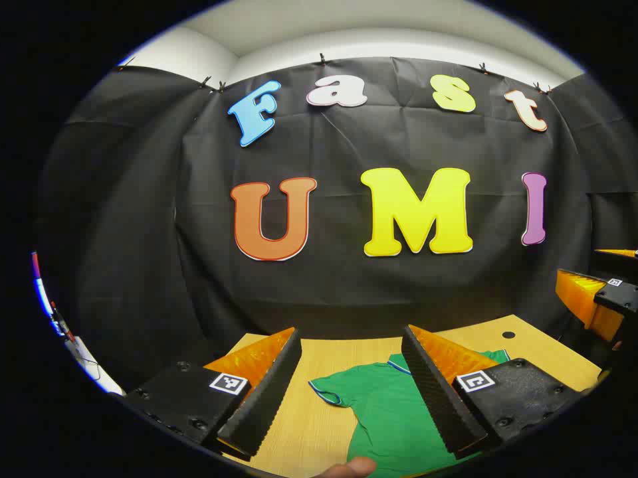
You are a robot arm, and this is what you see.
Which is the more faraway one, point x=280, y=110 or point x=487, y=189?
point x=280, y=110
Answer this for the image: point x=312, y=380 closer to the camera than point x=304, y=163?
yes
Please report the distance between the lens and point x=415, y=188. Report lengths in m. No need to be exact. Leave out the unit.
0.57
